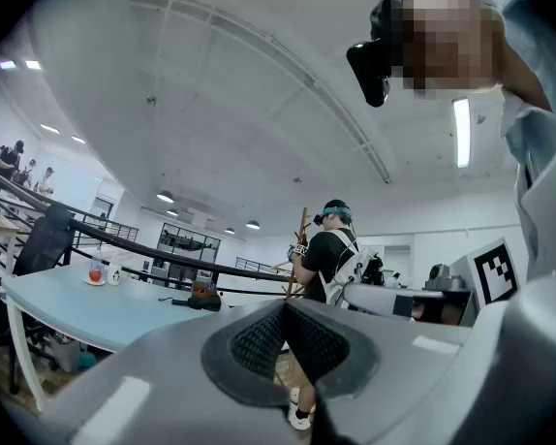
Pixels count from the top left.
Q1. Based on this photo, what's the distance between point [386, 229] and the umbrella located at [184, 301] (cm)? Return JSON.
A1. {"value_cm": 396}

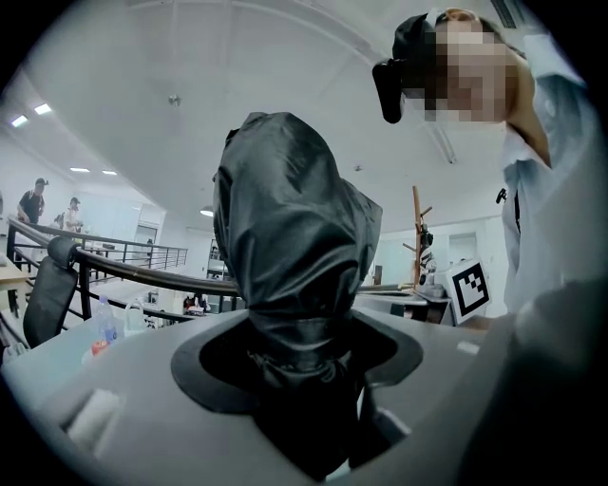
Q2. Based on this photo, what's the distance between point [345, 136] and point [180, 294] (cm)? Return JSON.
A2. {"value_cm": 945}

